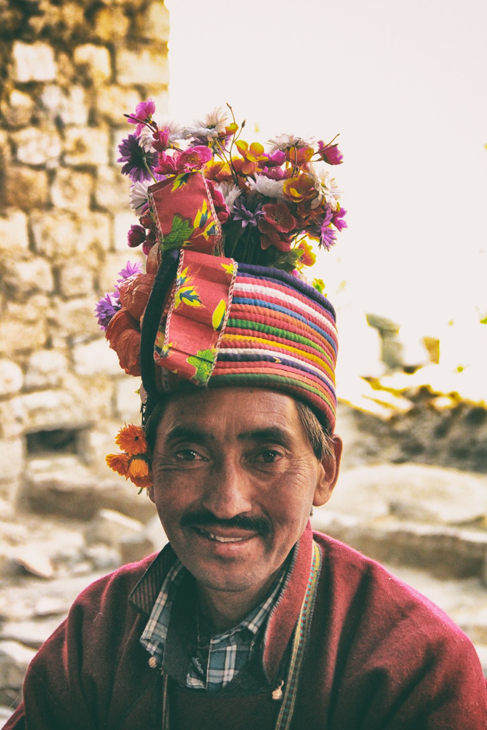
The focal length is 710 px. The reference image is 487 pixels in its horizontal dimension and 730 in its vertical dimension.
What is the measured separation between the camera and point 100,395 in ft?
16.6

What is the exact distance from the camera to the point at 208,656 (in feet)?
5.52

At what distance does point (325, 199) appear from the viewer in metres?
1.59

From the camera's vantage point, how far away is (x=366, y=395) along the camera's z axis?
6.15 meters

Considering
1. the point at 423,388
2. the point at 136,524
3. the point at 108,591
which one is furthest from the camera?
the point at 423,388

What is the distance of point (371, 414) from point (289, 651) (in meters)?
4.37

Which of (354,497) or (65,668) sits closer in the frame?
(65,668)

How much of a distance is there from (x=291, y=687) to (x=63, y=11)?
447cm

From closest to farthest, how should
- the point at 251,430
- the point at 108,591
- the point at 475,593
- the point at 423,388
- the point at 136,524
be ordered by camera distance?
the point at 251,430
the point at 108,591
the point at 475,593
the point at 136,524
the point at 423,388

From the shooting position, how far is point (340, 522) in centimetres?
408

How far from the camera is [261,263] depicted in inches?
64.9

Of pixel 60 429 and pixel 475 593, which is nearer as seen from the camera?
pixel 475 593

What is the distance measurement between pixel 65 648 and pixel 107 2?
4.29 meters

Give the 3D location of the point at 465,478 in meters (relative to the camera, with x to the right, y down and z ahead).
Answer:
(1.51, 0.77, 4.82)

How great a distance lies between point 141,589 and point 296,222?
96 centimetres

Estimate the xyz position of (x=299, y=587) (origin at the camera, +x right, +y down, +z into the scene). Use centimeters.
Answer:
(13, 52, 165)

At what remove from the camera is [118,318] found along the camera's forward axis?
161cm

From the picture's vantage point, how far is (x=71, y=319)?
492 cm

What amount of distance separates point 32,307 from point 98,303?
318 cm

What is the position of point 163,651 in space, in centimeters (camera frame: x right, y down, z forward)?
(-19, 68, 167)

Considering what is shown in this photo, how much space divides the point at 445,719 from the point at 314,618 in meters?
0.35

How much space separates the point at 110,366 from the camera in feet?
16.6

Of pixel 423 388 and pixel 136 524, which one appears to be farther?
pixel 423 388
